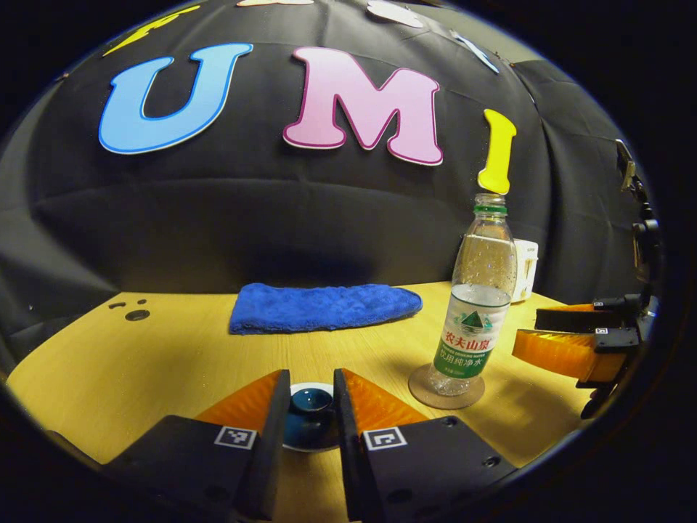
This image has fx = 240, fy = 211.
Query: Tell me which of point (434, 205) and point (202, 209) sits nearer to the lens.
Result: point (202, 209)
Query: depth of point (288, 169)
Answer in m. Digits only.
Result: 0.355
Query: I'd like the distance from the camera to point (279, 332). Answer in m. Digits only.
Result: 0.321
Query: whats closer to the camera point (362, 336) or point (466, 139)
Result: point (362, 336)
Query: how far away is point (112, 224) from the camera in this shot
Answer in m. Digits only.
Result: 0.270
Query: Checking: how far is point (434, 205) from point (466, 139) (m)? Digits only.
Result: 0.224
